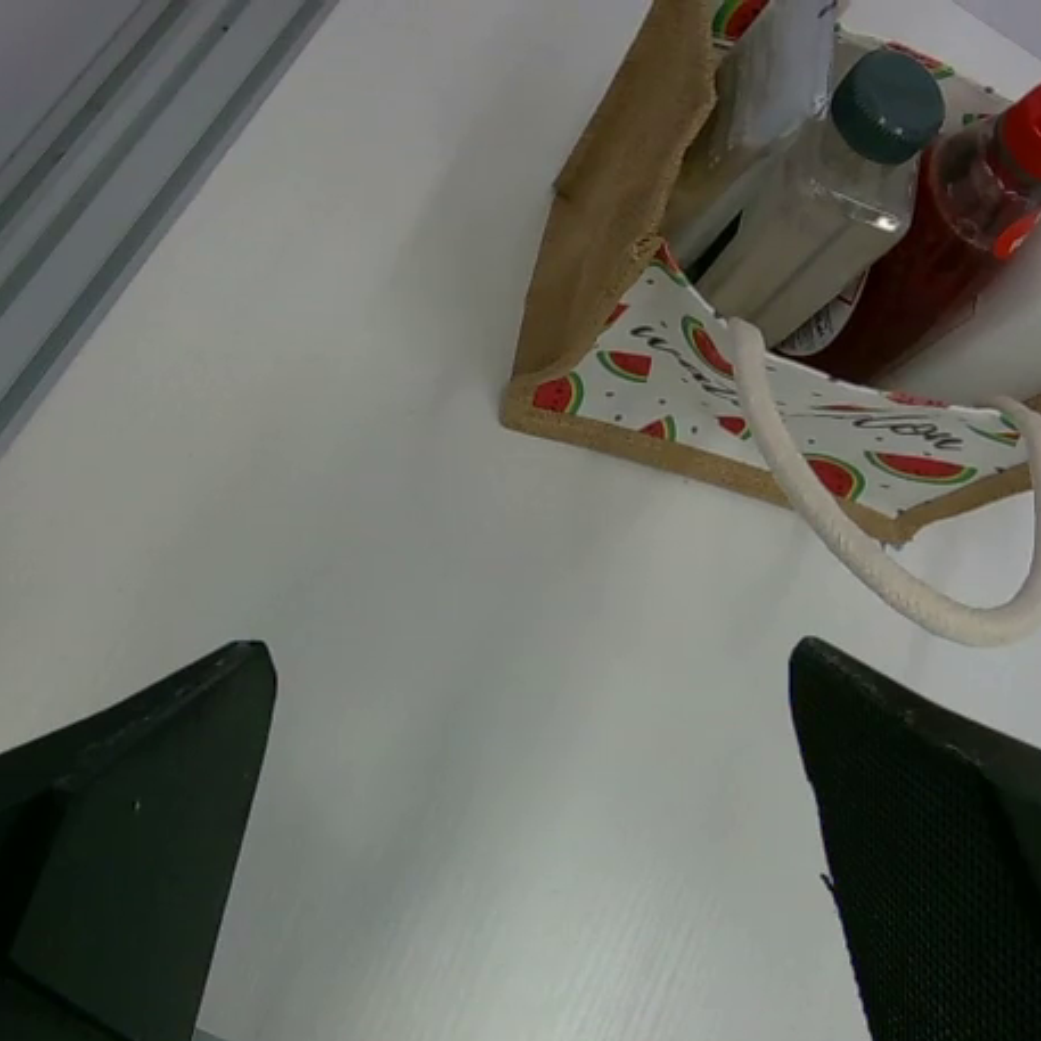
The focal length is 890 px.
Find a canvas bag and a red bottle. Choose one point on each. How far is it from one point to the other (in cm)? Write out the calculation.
Canvas bag: pixel (629, 370), depth: about 39.2 cm
Red bottle: pixel (989, 181), depth: about 29.7 cm
Gap in the image plane: about 11.9 cm
Depth gap = 39.2 - 29.7 = 9.5 cm
Distance = sqrt(gap in the image plane^2 + depth gap^2) = sqrt(11.9^2 + 9.5^2) = 15.2 cm
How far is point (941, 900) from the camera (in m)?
0.093
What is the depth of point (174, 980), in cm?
11.1
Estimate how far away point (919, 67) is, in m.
0.291
